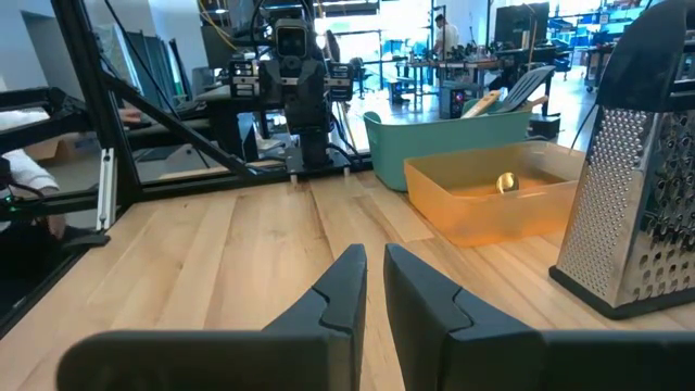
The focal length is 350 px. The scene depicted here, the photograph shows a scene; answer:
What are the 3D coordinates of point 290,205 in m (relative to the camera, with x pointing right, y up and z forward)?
(-0.092, -0.015, 0.594)

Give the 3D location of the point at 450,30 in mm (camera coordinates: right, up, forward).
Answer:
(1524, 2405, 5065)

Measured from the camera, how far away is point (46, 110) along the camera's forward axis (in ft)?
2.052

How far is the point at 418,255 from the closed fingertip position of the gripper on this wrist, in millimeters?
321

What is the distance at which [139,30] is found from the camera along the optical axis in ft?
17.113

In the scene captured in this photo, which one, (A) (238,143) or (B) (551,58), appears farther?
(B) (551,58)

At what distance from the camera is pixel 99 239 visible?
51.1 cm

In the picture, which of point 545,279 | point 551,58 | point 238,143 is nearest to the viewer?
point 545,279

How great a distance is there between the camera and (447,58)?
5120 mm

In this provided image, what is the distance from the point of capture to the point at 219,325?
1.089 ft

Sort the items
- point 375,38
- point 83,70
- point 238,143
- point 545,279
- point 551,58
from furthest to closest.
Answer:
point 375,38, point 551,58, point 238,143, point 83,70, point 545,279

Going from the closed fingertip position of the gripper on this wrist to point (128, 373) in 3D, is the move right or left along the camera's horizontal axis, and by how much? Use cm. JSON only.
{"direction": "left", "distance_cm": 3.2}

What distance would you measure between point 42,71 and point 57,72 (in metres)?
0.164

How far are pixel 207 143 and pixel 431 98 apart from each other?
5300 mm

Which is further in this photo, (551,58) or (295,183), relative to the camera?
(551,58)

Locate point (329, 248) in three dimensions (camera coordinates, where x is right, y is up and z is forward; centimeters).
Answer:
(-2.0, -6.5, 45.1)

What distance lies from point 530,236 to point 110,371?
47.5 cm

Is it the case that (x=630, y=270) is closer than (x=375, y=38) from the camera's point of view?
Yes

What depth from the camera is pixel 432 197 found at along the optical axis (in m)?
0.459

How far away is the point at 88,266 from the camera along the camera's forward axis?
0.454m

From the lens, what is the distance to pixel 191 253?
46.5cm

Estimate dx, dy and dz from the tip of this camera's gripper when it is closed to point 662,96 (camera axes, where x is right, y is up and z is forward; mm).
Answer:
(208, 88, 130)

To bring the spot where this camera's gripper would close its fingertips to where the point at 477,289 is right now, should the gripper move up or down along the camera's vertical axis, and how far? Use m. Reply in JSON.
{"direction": "down", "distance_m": 0.073}

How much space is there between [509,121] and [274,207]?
41.3 centimetres

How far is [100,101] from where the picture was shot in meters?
0.593

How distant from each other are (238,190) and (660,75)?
2.039 feet

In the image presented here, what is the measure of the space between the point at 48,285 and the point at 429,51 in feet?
17.976
